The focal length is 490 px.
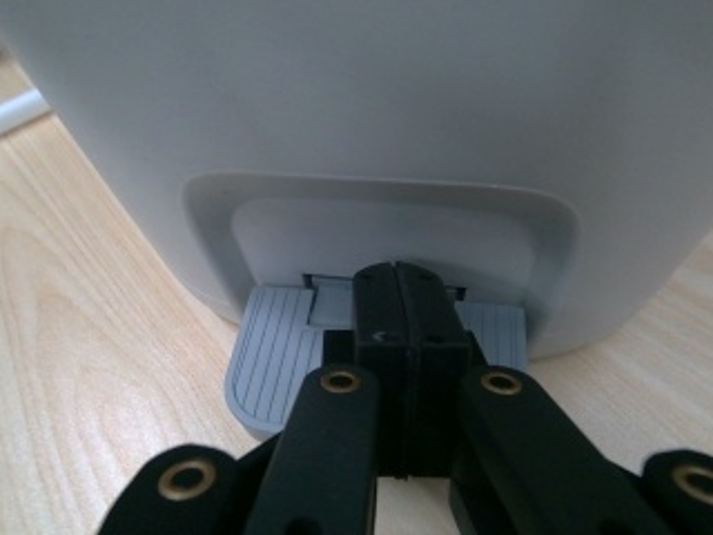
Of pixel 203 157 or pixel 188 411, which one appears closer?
pixel 203 157

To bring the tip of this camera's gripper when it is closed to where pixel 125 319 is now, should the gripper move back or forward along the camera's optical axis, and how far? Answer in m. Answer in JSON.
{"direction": "forward", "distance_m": 0.039}

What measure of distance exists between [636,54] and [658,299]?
0.109 metres

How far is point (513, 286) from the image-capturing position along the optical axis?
10.6cm

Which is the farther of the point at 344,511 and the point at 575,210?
the point at 575,210

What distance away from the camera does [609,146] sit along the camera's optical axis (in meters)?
0.067

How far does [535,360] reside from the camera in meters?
0.136

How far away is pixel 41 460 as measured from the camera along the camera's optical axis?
0.417 feet

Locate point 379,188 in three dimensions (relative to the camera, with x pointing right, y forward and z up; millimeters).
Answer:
(4, 80, 13)

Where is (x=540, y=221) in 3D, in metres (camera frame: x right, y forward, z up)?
(0.032, 0.086, 0.008)

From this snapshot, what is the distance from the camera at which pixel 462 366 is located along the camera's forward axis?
74mm

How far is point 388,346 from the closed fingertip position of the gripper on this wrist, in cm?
3.9

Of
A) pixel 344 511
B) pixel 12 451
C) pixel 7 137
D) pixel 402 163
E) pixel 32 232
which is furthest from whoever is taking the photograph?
pixel 7 137

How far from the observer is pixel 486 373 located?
7.2 cm

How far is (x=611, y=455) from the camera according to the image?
0.393ft

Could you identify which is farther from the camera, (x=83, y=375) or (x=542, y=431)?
(x=83, y=375)

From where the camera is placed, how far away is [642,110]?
2.49 inches

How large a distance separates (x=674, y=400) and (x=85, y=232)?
195mm

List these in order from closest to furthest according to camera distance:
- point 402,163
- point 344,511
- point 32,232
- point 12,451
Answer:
point 344,511 → point 402,163 → point 12,451 → point 32,232

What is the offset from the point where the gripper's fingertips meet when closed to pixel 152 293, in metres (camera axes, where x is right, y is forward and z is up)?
(-0.073, 0.045, 0.000)

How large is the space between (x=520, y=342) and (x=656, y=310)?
0.233 feet

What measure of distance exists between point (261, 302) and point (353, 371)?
0.146ft

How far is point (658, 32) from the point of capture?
55 mm

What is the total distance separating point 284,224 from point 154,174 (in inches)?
1.11

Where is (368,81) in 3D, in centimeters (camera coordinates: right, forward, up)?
(0.2, 6.2, 2.4)

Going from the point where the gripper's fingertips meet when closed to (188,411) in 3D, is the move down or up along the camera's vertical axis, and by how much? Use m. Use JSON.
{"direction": "down", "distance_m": 0.031}

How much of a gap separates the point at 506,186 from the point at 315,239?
47 mm
